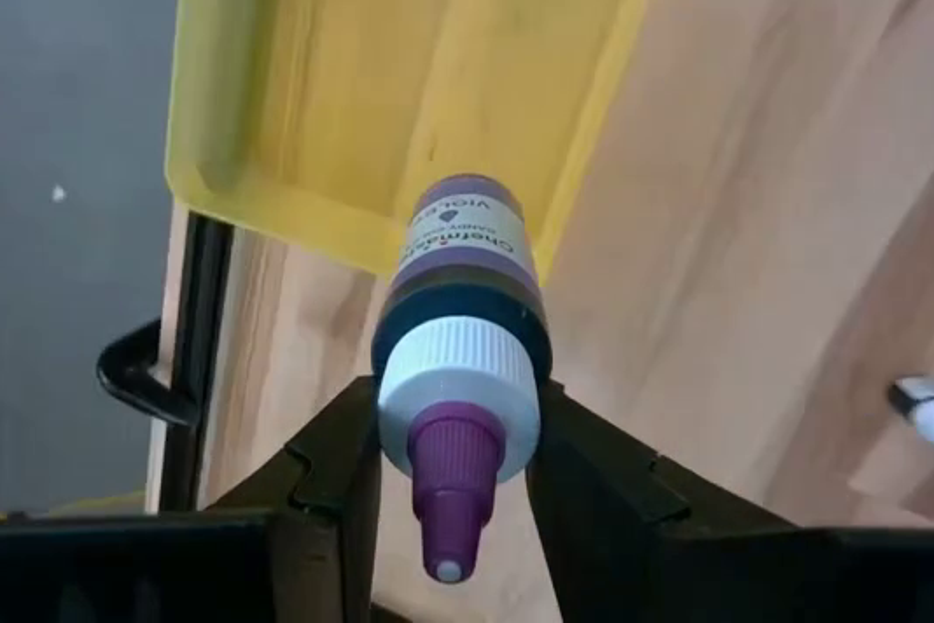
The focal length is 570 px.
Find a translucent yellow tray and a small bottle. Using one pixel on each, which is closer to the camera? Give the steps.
Translucent yellow tray: pixel (352, 95), depth ≈ 30.6 cm
Small bottle: pixel (460, 354), depth ≈ 8.9 cm
Depths: 8.9 < 30.6
Answer: small bottle
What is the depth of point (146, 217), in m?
1.367
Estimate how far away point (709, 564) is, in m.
0.051
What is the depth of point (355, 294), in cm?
33.6
